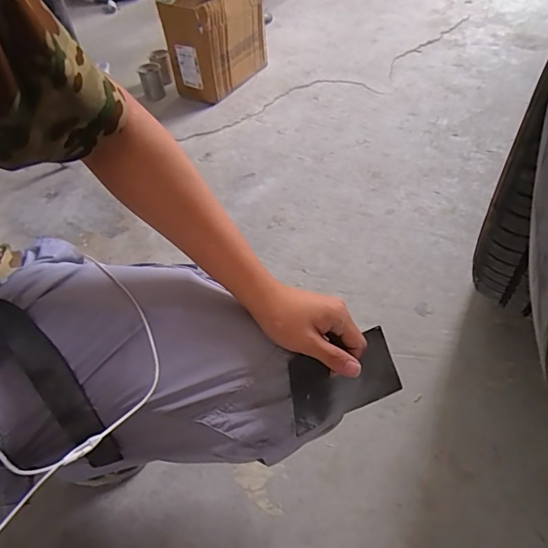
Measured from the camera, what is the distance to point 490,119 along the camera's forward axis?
121.9 cm

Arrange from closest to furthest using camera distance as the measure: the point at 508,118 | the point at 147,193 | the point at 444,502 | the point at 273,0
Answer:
the point at 147,193 → the point at 444,502 → the point at 508,118 → the point at 273,0

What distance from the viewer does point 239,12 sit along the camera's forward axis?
1.30m

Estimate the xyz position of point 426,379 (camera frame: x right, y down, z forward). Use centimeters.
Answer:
(25.6, 17.7, 73.9)

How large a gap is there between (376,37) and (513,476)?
1583 mm

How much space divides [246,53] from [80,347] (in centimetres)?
124.2

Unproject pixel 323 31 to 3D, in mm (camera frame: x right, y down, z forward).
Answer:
(194, -945, 1682)

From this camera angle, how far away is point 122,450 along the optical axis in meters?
0.46

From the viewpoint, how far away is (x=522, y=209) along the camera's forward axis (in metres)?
0.49

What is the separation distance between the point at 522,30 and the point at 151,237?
1.55 metres

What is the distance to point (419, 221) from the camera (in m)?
0.98

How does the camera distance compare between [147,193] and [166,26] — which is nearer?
[147,193]

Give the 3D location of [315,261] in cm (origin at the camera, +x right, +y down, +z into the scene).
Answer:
(8.7, -2.8, 93.1)

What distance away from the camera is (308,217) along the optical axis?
3.343 ft

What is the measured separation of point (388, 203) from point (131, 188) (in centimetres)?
73.9

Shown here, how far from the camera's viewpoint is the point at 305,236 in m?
0.98

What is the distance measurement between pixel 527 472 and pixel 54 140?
2.312ft

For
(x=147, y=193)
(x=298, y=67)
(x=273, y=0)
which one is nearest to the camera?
(x=147, y=193)

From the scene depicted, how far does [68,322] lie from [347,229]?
67.0 centimetres

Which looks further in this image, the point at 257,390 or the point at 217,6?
the point at 217,6

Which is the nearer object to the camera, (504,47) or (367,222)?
(367,222)

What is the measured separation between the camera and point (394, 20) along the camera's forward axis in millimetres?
1693

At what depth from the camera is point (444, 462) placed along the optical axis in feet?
2.15
